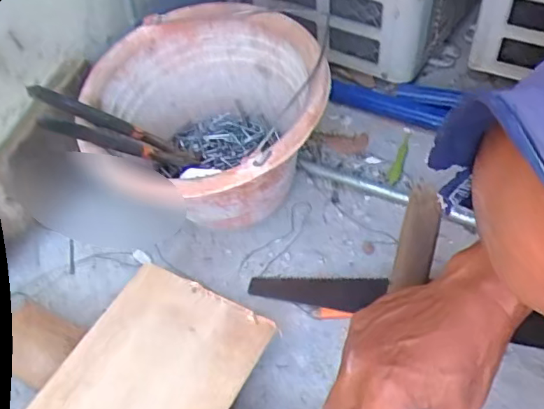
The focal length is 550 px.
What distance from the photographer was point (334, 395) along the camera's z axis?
356 millimetres

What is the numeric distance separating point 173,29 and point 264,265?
0.29 meters

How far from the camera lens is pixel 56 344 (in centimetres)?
51.1

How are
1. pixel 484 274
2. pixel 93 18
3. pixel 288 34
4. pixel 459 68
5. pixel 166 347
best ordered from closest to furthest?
pixel 484 274 < pixel 166 347 < pixel 288 34 < pixel 93 18 < pixel 459 68

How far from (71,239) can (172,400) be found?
26.8 centimetres

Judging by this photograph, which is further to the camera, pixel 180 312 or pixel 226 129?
pixel 226 129

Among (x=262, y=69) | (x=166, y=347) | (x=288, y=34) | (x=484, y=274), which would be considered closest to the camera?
(x=484, y=274)

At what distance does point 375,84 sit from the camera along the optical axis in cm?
77.0

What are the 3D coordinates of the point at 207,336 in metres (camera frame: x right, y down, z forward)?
(-0.058, 0.118, 0.491)

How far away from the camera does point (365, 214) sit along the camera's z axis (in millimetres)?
639

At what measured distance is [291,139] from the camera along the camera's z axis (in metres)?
0.49

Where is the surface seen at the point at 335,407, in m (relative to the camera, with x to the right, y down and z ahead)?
(0.041, 0.131, 0.354)

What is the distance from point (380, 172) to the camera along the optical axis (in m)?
0.67

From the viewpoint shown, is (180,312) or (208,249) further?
(208,249)

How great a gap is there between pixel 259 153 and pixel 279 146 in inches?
0.79

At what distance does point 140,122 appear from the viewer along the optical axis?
0.63 meters

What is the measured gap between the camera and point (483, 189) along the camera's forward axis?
236 mm

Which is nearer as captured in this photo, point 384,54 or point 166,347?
point 166,347

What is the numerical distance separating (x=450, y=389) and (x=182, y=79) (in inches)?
18.75

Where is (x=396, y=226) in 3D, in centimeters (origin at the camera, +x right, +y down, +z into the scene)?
(14.1, 2.5, 62.0)

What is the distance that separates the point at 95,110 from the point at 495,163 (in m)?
0.42

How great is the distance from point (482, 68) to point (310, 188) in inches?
11.33

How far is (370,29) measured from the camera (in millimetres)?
709
